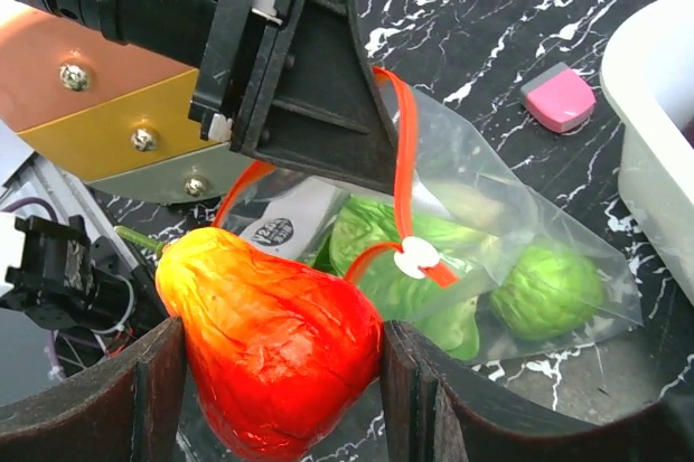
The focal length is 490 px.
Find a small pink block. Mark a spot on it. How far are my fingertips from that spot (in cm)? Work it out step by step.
Where the fingertips would meet: at (287, 329), depth ≈ 14.9 cm
Small pink block: at (559, 95), depth ≈ 40.5 cm
Forward = object depth - fingertip depth = 40.5 - 14.9 = 25.6 cm
Right of the fingertips ≈ 21.5 cm
Down from the fingertips ≈ -16.7 cm
Distance = √(forward² + right² + down²) = √(25.6² + 21.5² + (-16.7)²) = 37.4 cm
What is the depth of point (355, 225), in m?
0.304
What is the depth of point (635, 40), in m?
0.268
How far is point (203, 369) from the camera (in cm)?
13.4
